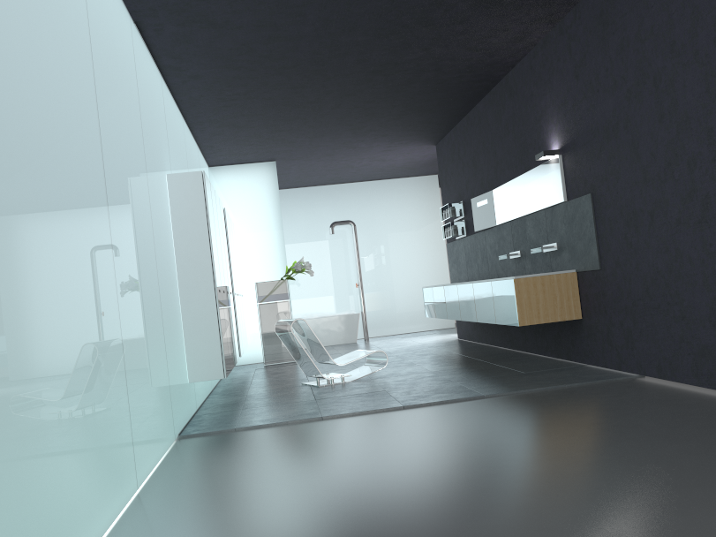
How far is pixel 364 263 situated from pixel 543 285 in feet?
33.9

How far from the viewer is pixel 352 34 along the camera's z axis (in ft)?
26.8

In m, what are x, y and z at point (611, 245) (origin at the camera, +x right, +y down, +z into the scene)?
(2.54, -0.23, 7.80)

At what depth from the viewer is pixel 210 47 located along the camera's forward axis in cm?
813

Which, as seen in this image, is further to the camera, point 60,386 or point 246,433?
point 246,433

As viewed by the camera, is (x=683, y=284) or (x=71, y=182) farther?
(x=683, y=284)

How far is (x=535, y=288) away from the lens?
8704 millimetres

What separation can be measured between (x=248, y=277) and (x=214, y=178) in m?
1.96

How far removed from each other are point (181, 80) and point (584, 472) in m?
6.79

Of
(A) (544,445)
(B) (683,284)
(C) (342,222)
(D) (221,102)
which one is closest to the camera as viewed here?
(A) (544,445)

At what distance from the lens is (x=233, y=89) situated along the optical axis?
32.1ft

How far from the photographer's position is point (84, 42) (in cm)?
496

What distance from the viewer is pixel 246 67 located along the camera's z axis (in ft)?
29.4

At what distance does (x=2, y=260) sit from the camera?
302 centimetres

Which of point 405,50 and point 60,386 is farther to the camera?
point 405,50

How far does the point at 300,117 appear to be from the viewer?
38.2ft

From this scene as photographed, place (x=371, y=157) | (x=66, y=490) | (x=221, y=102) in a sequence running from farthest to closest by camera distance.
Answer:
(x=371, y=157) → (x=221, y=102) → (x=66, y=490)

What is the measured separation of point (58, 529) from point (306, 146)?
11052 millimetres

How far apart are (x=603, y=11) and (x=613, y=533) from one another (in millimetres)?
5646

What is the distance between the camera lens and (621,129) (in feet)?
24.0

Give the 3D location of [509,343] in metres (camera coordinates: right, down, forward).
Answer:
(2.28, 1.12, 11.69)

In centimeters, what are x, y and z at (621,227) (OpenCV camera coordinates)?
(255, -40, 754)

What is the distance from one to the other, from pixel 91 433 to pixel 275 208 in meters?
11.0
